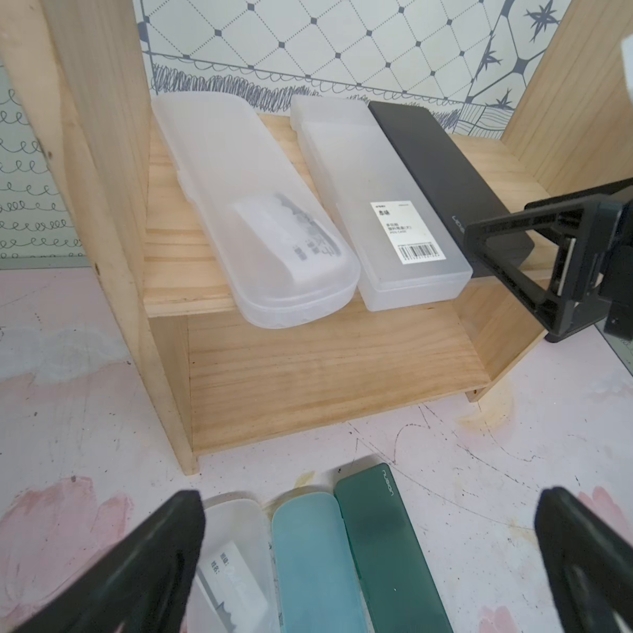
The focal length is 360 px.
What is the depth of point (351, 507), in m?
0.39
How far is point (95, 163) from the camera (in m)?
0.13
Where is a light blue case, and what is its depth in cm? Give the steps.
Location: (318, 583)
Opposite edges: (276, 569), (352, 561)
Size in pixels = √((352 − 276)² + (569 − 561)²) = 76 px
Actual size ≈ 7.7 cm
Distance from the camera = focal length × actual size / size in pixels = 360 × 7.7 / 76 = 36.5 cm
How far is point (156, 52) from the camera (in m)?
0.38
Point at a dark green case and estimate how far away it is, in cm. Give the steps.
Location: (399, 590)
Opposite edges: (356, 571), (420, 546)
Size in pixels = √((420 − 356)² + (571 − 546)²) = 69 px
Actual size ≈ 7.1 cm
Distance from the camera = focal length × actual size / size in pixels = 360 × 7.1 / 69 = 37.0 cm
